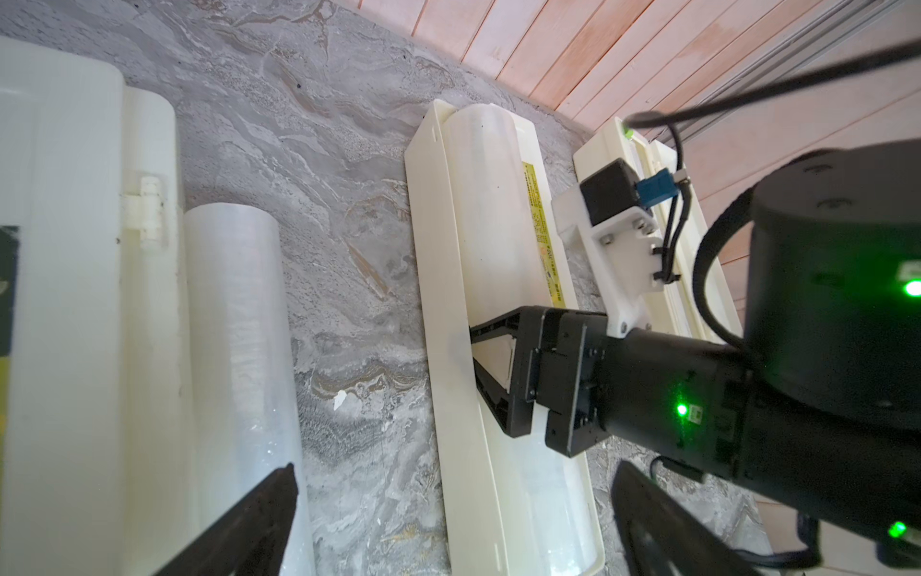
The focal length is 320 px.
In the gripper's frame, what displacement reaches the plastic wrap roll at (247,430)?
Left: 0.098 m, down: 0.036 m, forward: 0.048 m
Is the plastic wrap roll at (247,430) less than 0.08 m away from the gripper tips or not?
Nope
